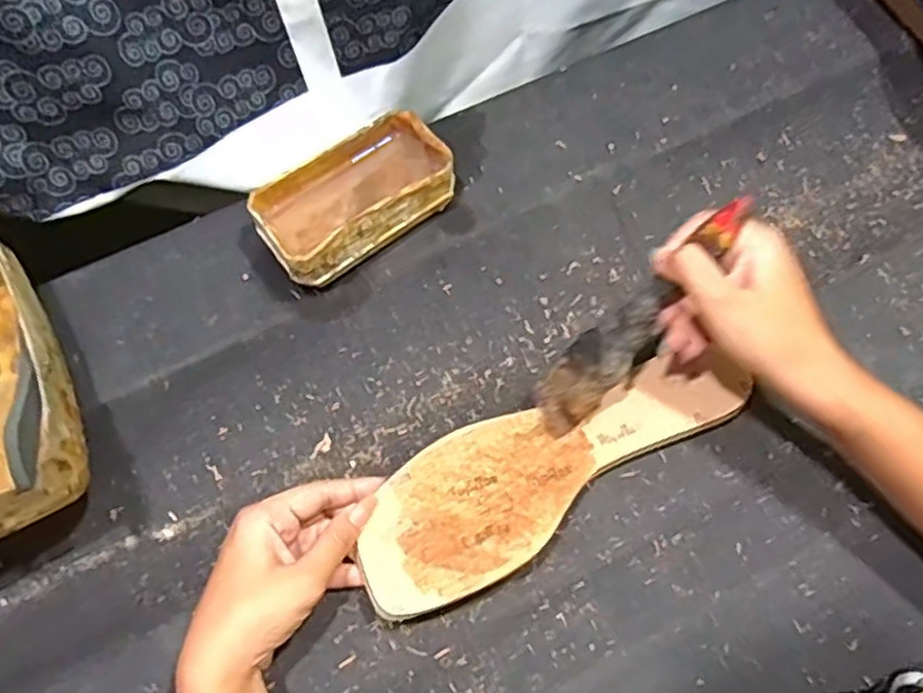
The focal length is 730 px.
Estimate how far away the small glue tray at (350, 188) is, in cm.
47.8
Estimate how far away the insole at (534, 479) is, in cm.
41.1
